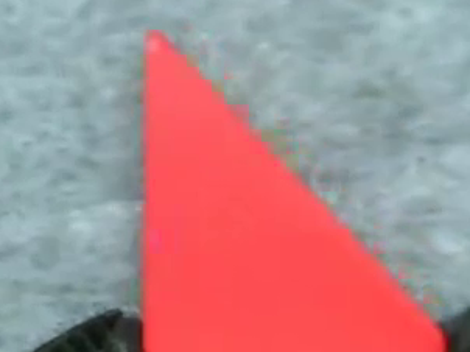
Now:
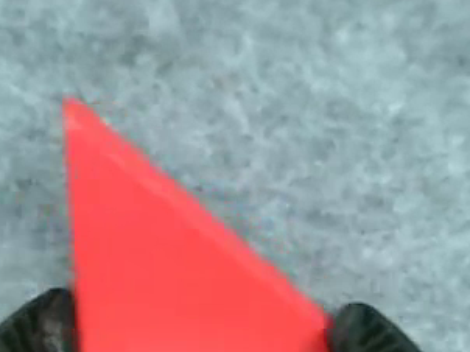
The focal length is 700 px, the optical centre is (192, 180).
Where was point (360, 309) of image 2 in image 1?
on the gripper
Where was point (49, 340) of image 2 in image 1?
on the gripper
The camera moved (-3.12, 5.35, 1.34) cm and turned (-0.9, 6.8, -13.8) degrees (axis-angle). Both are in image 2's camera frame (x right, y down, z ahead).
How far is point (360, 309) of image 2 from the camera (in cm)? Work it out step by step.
In image 1: it moves with the camera, so can't triangulate
Depth by eye ≈ 11.6 cm
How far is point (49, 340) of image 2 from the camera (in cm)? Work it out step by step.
In image 1: it moves with the camera, so can't triangulate
Depth by eye ≈ 10.7 cm
